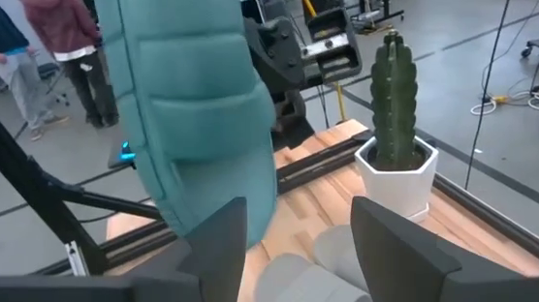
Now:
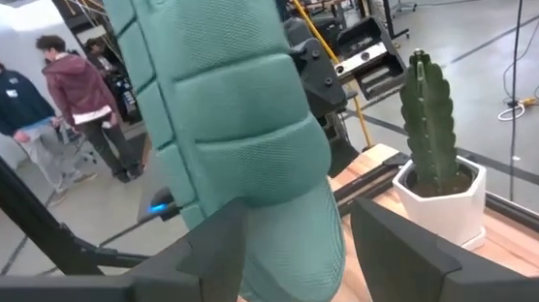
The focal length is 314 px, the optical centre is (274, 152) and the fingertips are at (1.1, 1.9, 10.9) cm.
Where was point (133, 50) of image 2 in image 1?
[106, 4]
